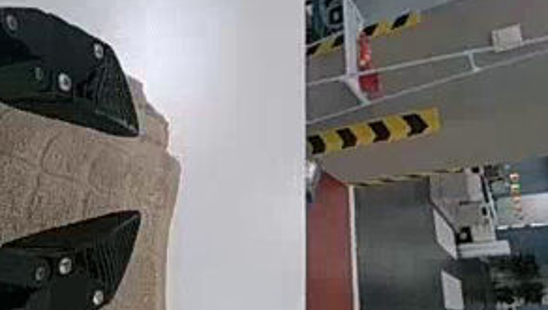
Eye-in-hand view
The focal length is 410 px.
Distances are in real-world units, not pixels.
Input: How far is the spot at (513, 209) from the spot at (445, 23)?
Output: Just about 38 ft.
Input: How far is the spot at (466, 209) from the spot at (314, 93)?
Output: Just about 20 ft.
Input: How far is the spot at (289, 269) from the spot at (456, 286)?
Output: Just about 24 ft.
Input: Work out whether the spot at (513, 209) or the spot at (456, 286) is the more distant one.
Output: The spot at (513, 209), it's more distant.
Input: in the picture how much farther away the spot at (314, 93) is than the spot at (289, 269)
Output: Around 6 ft deeper.
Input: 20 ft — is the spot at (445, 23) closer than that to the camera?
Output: yes
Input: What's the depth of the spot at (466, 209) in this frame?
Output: About 25 ft.
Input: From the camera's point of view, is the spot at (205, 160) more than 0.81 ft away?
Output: yes
